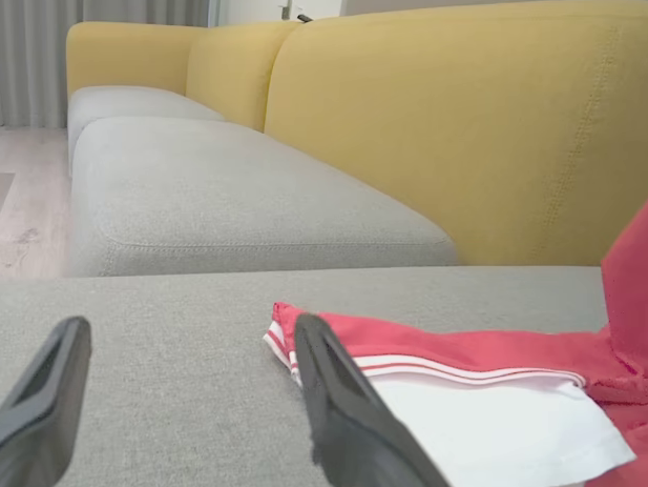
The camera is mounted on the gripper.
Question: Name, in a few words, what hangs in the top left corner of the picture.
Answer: A grey curtain

Question: So how far away from us is the yellow backrest at (495,122) in this picture? (in metres)
Answer: About 0.87 metres from the camera.

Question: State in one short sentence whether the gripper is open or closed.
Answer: The gripper is open.

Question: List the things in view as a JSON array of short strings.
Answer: ["sofa", "red and white garment", "gripper fingers", "curtain", "floor"]

